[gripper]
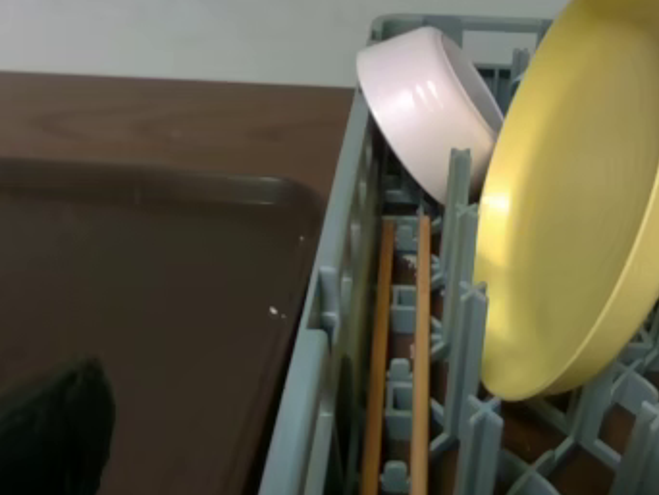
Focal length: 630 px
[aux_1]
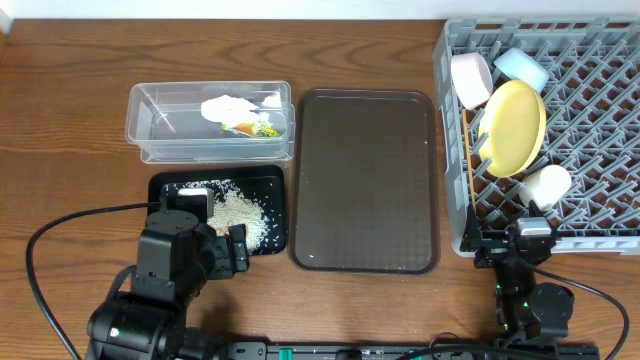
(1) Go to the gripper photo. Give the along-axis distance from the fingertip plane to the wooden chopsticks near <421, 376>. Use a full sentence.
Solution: The forward distance from the fingertips along the tool axis to the wooden chopsticks near <421, 376> is 152 mm.
